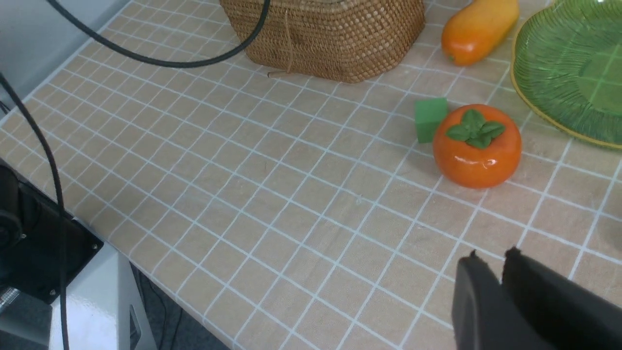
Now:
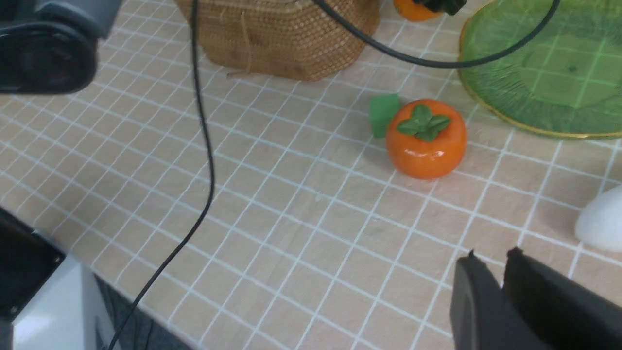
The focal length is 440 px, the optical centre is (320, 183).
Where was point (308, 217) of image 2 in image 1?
[348, 220]
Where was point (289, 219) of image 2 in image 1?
[328, 222]
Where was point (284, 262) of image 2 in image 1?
[322, 265]
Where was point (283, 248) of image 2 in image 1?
[322, 250]
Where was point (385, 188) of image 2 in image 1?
[430, 195]
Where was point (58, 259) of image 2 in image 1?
[96, 246]
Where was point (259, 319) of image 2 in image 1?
[296, 321]
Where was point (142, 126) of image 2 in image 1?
[182, 120]
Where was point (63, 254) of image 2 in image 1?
[101, 242]
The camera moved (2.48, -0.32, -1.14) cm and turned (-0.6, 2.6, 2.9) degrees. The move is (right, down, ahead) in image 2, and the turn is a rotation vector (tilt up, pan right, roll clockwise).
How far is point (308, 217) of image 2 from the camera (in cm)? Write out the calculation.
Match in image 1: (348, 220)
Lens distortion: small
Corrected for the turn = (348, 220) rotated by (0.6, -2.6, -2.9) degrees = (330, 214)
Disparity in x = 330 - 308 = 22 px
Pixels from centre = 330 - 320 = 10 px
Depth = (focal length * move right - pixels from centre * move ahead) / disparity = (440 * 2.48 - 10 * (-1.14)) / 22 = (1091.2 - (-11.4)) / 22 = 1102.6 / 22 = 50.1 cm
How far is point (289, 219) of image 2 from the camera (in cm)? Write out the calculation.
Match in image 1: (328, 222)
Lens distortion: small
Corrected for the turn = (328, 222) rotated by (0.6, -2.6, -2.9) degrees = (310, 217)
Disparity in x = 310 - 289 = 21 px
Pixels from centre = 310 - 320 = -10 px
Depth = (focal length * move right - pixels from centre * move ahead) / disparity = (440 * 2.48 - (-10) * (-1.14)) / 21 = (1091.2 - 11.4) / 21 = 1079.8 / 21 = 51.4 cm
